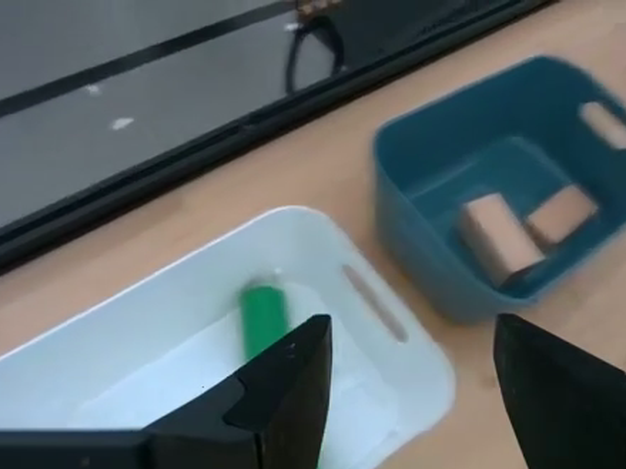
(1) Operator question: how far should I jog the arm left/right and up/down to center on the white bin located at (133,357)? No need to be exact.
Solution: left by 15 centimetres; down by 9 centimetres
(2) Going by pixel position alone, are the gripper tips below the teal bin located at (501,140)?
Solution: yes
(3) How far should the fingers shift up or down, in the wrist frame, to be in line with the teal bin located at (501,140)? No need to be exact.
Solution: up by 2 centimetres
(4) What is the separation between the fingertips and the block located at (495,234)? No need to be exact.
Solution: 24 centimetres
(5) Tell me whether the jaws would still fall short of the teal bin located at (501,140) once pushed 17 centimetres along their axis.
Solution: yes
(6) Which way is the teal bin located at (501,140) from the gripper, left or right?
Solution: right
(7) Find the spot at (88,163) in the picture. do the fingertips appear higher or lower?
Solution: lower
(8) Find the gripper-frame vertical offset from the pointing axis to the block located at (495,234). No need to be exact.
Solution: down by 4 centimetres
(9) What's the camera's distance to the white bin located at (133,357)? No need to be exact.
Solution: 27 centimetres
